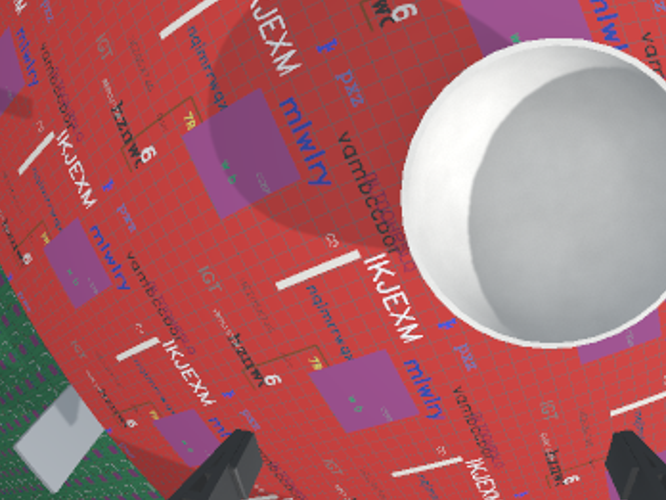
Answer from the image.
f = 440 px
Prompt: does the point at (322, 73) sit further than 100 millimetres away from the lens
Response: yes

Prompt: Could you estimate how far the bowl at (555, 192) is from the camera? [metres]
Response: Looks like 0.200 metres.

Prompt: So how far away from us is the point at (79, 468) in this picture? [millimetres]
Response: Close to 1993 millimetres.

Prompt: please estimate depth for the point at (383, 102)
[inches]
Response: 8.4 inches, roughly.

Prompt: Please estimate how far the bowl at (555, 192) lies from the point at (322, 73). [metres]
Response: Around 0.133 metres, point to point.

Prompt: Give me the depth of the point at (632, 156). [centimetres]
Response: Close to 17.5 centimetres.

